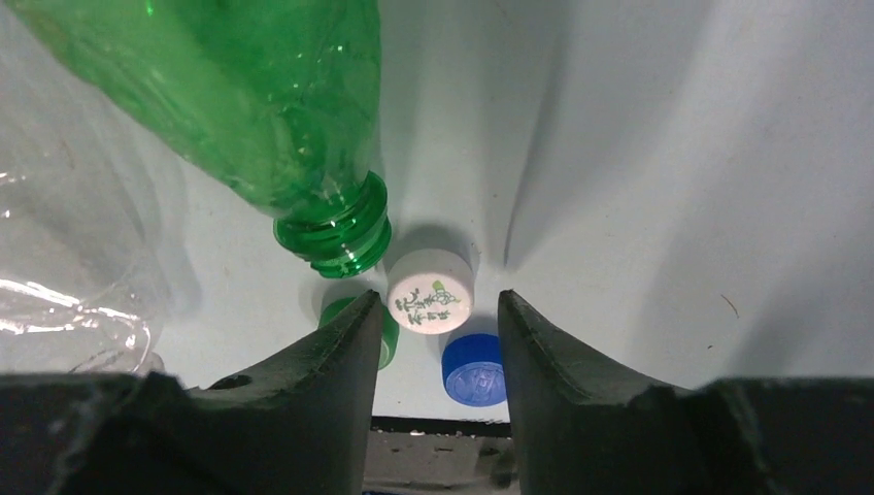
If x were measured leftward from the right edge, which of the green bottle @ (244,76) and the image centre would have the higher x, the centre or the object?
The object.
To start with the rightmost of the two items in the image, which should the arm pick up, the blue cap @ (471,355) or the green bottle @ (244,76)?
The blue cap.
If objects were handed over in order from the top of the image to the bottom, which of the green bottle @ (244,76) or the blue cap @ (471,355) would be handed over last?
The blue cap.
